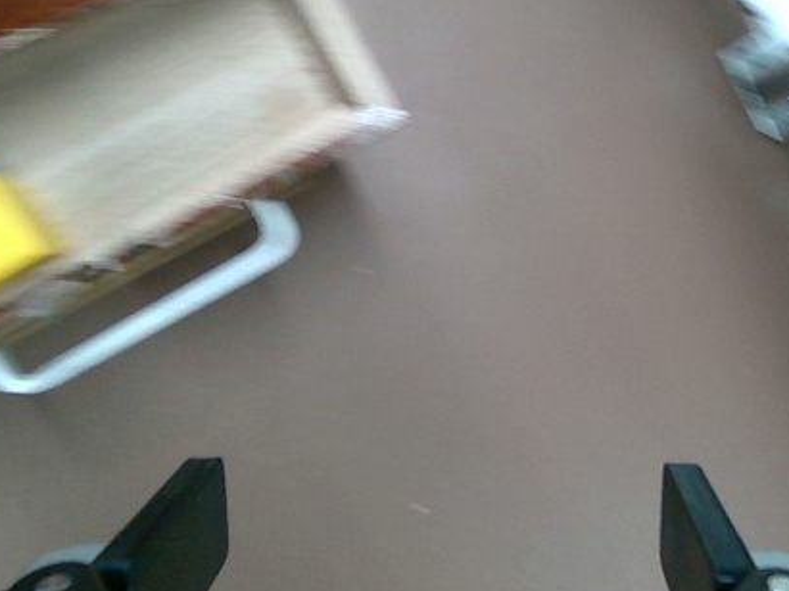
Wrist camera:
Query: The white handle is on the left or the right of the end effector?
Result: left
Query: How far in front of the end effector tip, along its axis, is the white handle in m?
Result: roughly 0.393 m
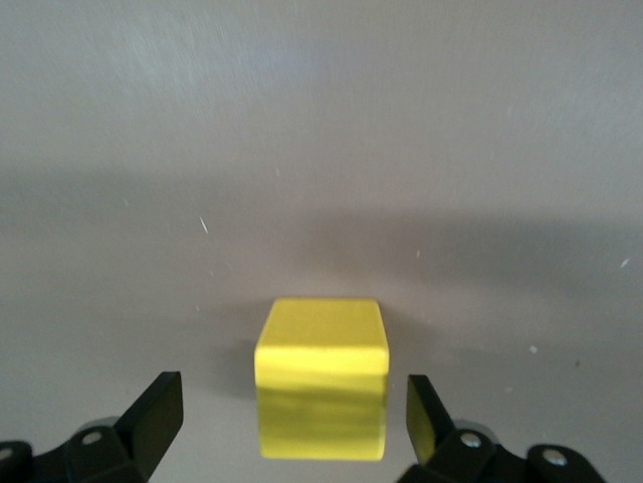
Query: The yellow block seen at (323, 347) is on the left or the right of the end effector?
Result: right
